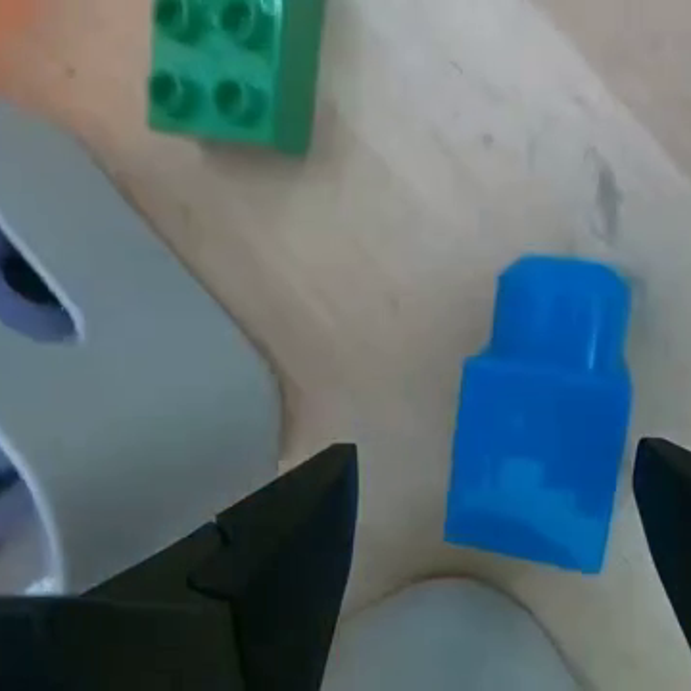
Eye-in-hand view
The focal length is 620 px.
In this shot, the vertical image direction of the green block @ [237, 47] with respect to the small blue plastic block @ [544, 404] is up.
In this picture, the green block @ [237, 47] is positioned, with respect to the small blue plastic block @ [544, 404], to the left.
